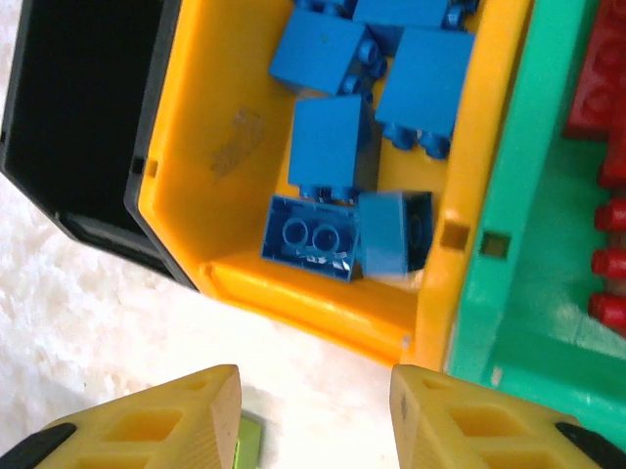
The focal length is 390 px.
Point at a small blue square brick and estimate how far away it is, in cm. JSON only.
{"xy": [335, 141], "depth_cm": 16.2}
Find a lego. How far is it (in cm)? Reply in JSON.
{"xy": [418, 106], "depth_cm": 14.8}
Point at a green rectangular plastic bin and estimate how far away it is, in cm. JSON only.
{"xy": [529, 342], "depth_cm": 14.2}
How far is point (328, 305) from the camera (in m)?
0.151
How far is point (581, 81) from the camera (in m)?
0.132
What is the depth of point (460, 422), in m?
0.070
